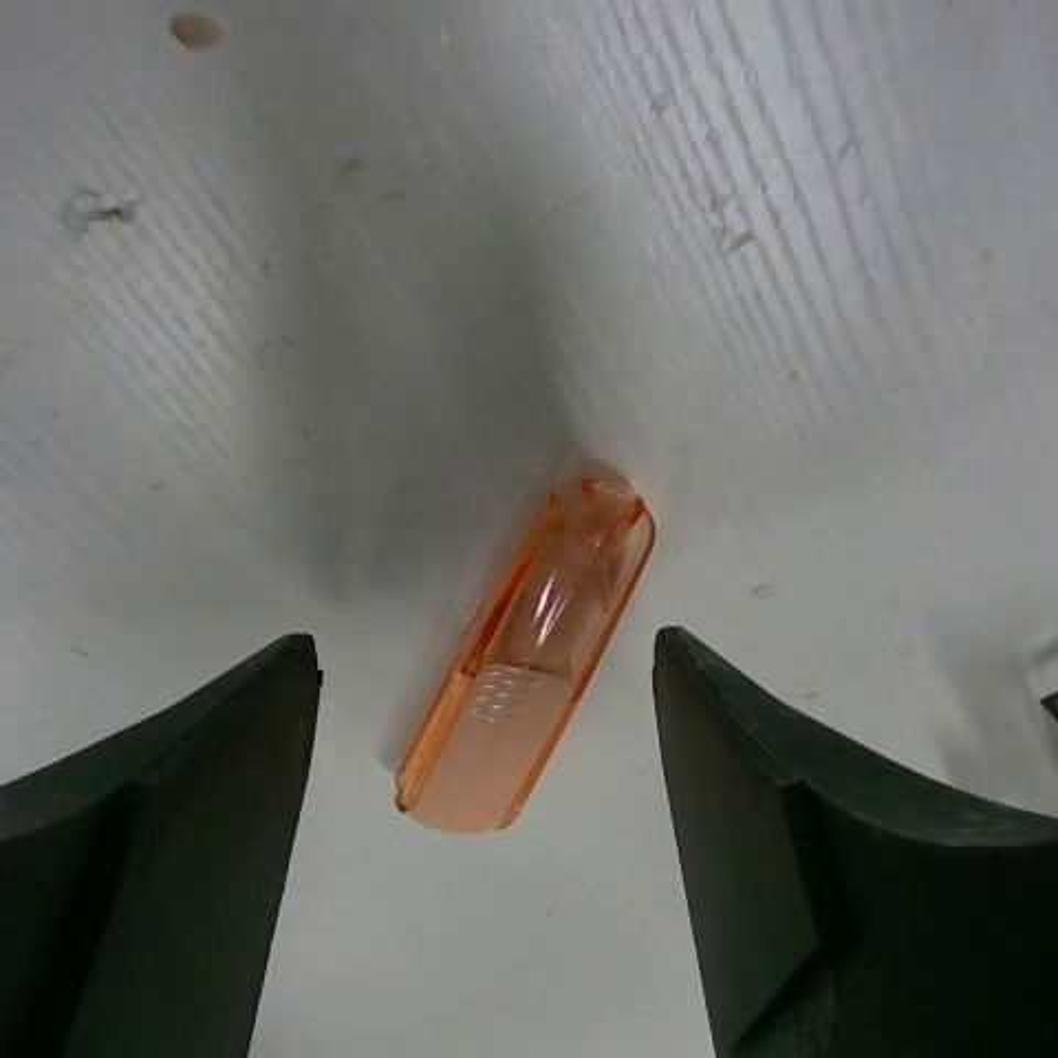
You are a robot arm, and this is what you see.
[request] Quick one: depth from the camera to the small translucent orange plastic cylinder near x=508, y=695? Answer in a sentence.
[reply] Looking through the camera, the small translucent orange plastic cylinder near x=508, y=695 is about 0.163 m away.
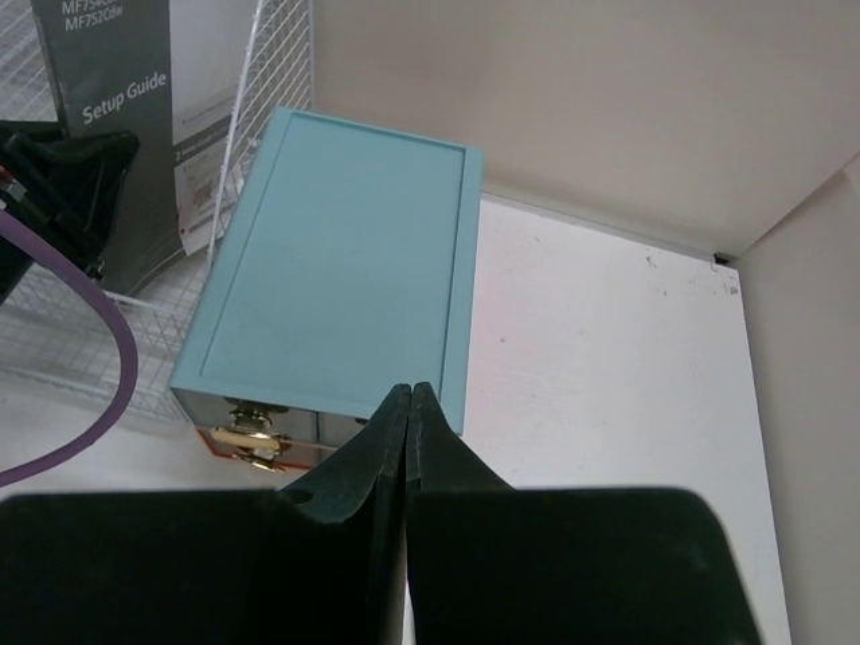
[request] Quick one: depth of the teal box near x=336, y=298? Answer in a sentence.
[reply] Looking through the camera, the teal box near x=336, y=298 is about 0.326 m away.
